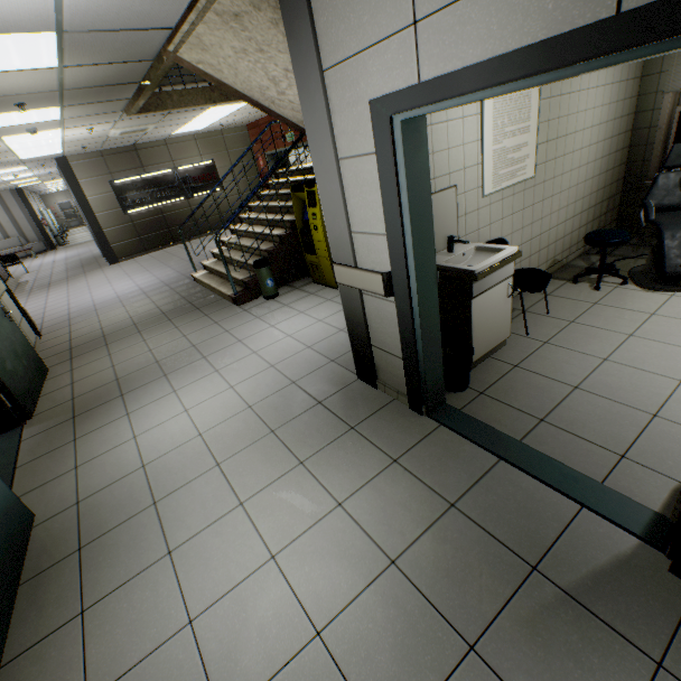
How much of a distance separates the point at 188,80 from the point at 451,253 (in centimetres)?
719

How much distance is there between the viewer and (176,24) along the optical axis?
3449 millimetres

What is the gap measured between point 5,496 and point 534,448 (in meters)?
3.67

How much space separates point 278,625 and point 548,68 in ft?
8.76

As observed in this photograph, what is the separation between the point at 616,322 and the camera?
352 centimetres

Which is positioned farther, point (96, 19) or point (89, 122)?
point (89, 122)

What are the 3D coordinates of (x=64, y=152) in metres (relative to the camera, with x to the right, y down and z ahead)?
(-7.75, -5.27, 10.09)

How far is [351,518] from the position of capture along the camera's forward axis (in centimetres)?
223

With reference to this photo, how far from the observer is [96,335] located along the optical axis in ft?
20.2

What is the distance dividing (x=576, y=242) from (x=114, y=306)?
8454 millimetres

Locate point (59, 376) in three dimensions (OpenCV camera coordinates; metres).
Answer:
(-3.89, 0.50, 4.96)

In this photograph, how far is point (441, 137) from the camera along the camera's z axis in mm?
3000

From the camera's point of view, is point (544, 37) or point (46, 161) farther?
point (46, 161)

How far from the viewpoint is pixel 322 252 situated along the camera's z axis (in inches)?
221

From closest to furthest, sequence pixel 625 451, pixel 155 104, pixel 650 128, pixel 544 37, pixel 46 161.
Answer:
pixel 544 37 → pixel 625 451 → pixel 650 128 → pixel 155 104 → pixel 46 161

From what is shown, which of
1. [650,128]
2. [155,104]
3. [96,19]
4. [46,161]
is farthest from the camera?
[46,161]

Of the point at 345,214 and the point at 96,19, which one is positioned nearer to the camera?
the point at 345,214

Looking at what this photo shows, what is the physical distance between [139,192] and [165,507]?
12.5 meters

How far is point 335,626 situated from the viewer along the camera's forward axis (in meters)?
1.74

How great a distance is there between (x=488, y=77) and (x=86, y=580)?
3.43m

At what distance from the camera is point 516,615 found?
1.64 metres

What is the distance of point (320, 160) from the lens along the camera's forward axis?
2.54m

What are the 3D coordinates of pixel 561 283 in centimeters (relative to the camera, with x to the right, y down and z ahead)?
(274, -70, 446)
